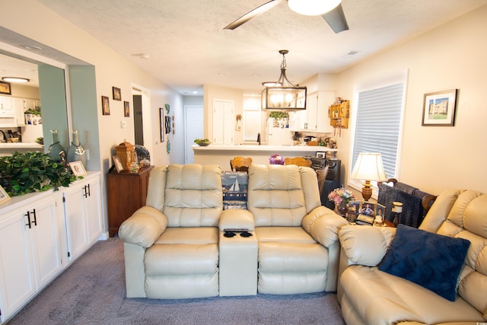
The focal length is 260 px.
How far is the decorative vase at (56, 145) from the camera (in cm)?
298.4
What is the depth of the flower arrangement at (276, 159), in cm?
373.0
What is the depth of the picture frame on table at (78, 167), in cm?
297.9
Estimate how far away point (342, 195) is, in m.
2.680
